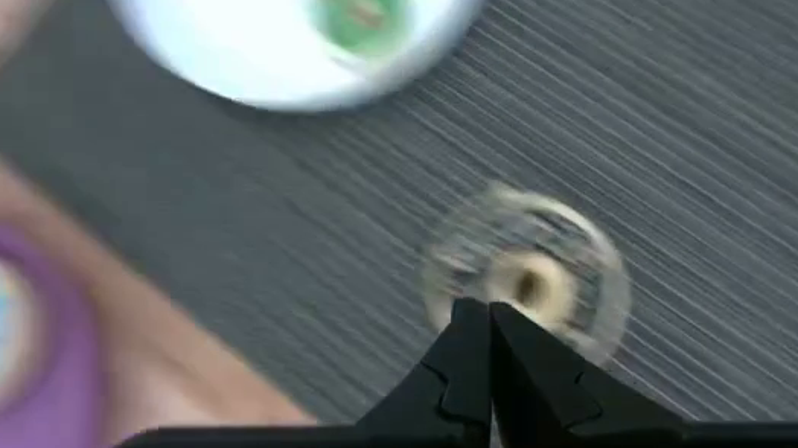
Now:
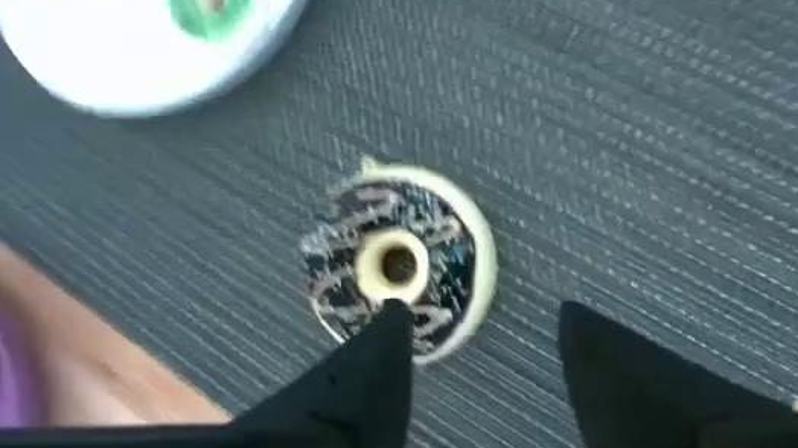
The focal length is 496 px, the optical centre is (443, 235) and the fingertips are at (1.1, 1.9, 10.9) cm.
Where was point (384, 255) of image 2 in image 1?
[523, 276]
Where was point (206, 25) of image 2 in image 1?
[356, 39]
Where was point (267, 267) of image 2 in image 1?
[380, 279]
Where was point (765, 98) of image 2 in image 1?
out of view
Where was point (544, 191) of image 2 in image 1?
[654, 235]
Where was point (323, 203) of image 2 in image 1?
[451, 223]
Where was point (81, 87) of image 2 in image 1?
[219, 72]
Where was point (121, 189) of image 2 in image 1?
[228, 185]
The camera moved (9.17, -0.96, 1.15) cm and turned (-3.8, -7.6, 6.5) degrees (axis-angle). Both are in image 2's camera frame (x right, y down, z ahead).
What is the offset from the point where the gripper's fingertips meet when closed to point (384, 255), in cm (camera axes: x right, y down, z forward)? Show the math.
In image 1: (523, 276)
Lens distortion: small
Without the rotation = (523, 276) rotated by (3.8, 7.6, -6.5) degrees = (594, 230)
Shift in x = 594 - 384 = 210 px
Pixels from centre = 594 - 443 = 151 px
Depth = (focal length * move right - pixels from centre * move ahead) / shift = (496 * 9.17 - 151 * 1.15) / 210 = (4548.32 - 173.65) / 210 = 4374.67 / 210 = 20.8 cm
Right of the camera = (x - centre x) * depth / focal length = (384 - 443) * 20.8 / 496 = -2.5 cm
Down from the camera = (y - centre y) * depth / focal length = (255 - 235) * 20.8 / 496 = 0.8 cm
From the fingertips = (right, down, depth) - fingertips = (-2.5, 0.8, 20.8) - (1.1, 1.9, 10.9) = (-3.6, -1.1, 9.9) cm
Would closing now pinch that exact spot? no
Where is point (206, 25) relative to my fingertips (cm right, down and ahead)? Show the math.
In image 1: (356, 39)
Lens distortion: small
Without the rotation = (356, 39) rotated by (3.8, 7.6, -6.5) degrees = (397, 11)
Shift in x = 397 - 206 = 191 px
Pixels from centre = 397 - 443 = -46 px
Depth = (focal length * move right - pixels from centre * move ahead) / shift = (496 * 9.17 - (-46) * 1.15) / 191 = (4548.32 - (-52.9)) / 191 = 4601.22 / 191 = 24.1 cm
Right of the camera = (x - centre x) * depth / focal length = (206 - 443) * 24.1 / 496 = -11.5 cm
Down from the camera = (y - centre y) * depth / focal length = (25 - 235) * 24.1 / 496 = -10.2 cm
From the fingertips = (right, down, depth) - fingertips = (-11.5, -10.2, 24.1) - (1.1, 1.9, 10.9) = (-12.6, -12.1, 13.2) cm
Would closing now pinch that exact spot? no
